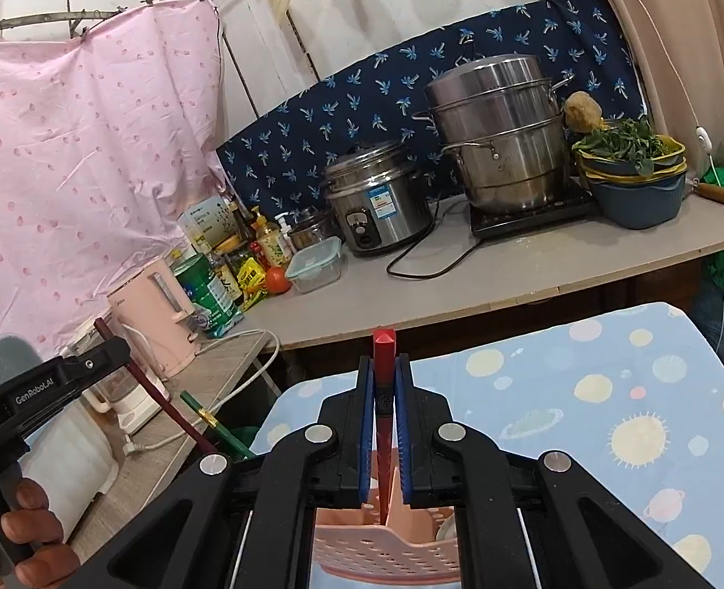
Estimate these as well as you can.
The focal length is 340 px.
The depth of the point at (152, 236) is 878mm.
The point at (425, 449) lies at a distance from the point at (483, 296) of about 490mm.
The point at (425, 449) and the point at (351, 250) differ in depth, and the closer of them is the point at (425, 449).
Between the point at (483, 296) and the point at (200, 41), the nearer to the camera turns out to be the point at (483, 296).
From the viewpoint of this photo, the point at (629, 139) is 380mm away.
In camera coordinates, the point at (196, 136) has a depth of 1002mm.
